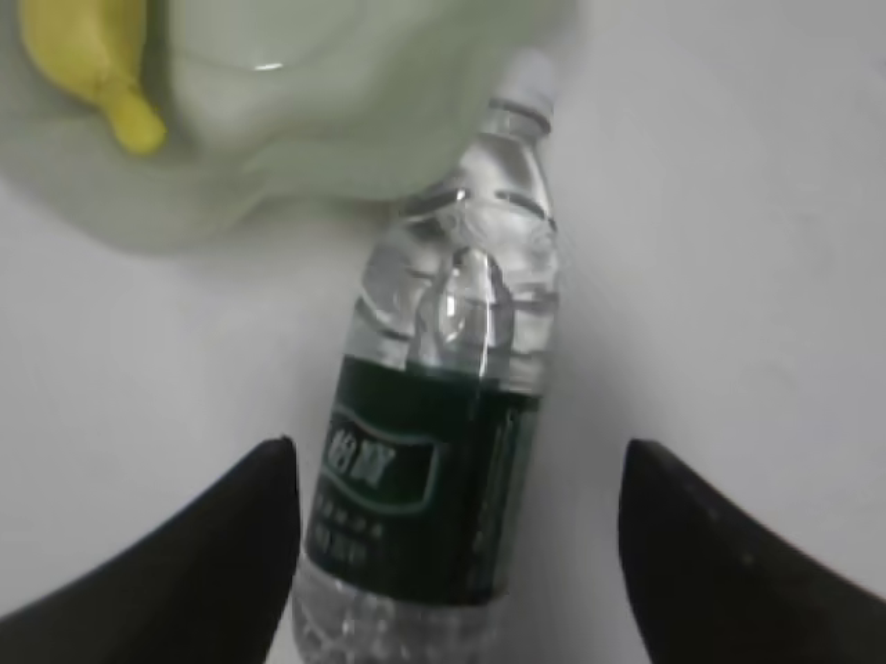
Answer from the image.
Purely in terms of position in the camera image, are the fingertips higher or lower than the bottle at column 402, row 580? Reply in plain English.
In the camera image, the fingertips appear higher than the bottle at column 402, row 580.

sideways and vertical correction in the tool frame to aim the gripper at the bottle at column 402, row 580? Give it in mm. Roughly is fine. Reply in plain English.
To center the bottle at column 402, row 580 on the tool axis, the gripper moves 13 mm to the left and 47 mm down.

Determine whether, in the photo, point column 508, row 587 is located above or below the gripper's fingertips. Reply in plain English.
Point column 508, row 587 appears below the gripper's fingertips in the photo.

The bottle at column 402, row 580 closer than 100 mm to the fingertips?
yes

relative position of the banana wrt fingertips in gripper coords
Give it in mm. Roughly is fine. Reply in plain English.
That's 102 mm to the left, 76 mm up and 103 mm forward.

